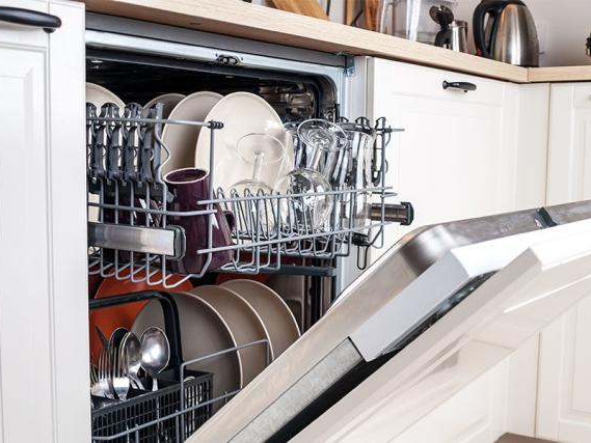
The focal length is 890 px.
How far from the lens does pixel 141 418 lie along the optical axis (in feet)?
3.70

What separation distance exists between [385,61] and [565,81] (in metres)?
0.80

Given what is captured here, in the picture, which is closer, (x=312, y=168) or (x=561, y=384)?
(x=312, y=168)

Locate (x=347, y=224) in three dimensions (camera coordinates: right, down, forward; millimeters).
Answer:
(78, 5, 1347)

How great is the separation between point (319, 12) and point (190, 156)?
0.72 m

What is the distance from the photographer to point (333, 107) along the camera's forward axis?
1484 millimetres

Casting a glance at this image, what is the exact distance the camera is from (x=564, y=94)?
85.1 inches

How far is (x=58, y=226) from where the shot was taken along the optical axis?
3.04 ft

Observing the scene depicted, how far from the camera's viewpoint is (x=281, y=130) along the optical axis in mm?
1414

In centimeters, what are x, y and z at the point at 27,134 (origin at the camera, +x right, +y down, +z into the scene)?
(-27, -9, 89)

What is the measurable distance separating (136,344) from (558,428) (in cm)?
136

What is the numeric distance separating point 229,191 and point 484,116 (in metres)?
0.88

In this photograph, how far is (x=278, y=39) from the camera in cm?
129

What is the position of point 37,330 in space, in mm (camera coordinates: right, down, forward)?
(-267, 113, 921)

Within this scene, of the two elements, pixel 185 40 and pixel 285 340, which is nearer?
pixel 185 40

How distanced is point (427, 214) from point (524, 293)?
3.46ft

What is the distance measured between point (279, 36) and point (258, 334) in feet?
1.61

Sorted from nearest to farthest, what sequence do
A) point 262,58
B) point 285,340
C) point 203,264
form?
1. point 203,264
2. point 262,58
3. point 285,340

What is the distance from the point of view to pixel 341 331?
0.70 m

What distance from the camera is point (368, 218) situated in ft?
4.57

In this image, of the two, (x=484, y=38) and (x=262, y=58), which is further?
(x=484, y=38)

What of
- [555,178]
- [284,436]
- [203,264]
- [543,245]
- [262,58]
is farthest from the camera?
[555,178]

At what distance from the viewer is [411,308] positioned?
646 mm
